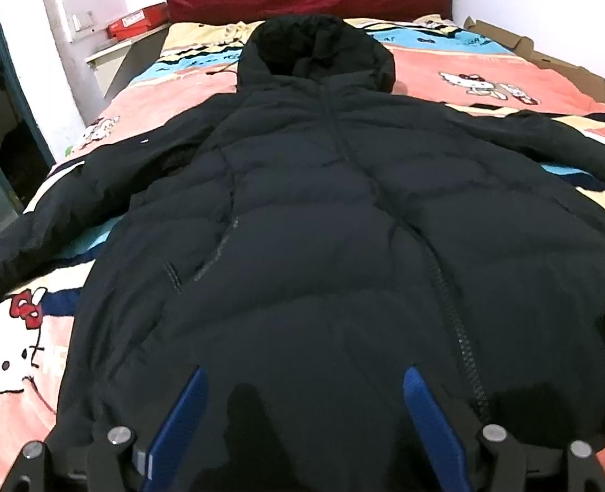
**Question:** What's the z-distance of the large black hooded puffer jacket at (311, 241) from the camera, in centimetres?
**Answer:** I'd say 19.7cm.

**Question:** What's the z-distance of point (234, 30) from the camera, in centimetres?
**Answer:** I'd say 127.9cm.

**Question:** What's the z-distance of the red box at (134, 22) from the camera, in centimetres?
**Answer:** I'd say 112.8cm.

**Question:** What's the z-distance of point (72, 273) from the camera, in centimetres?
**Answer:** I'd say 28.8cm.

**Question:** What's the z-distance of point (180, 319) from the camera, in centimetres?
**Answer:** I'd say 17.1cm.

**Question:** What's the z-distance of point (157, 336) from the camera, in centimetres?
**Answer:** I'd say 16.9cm.

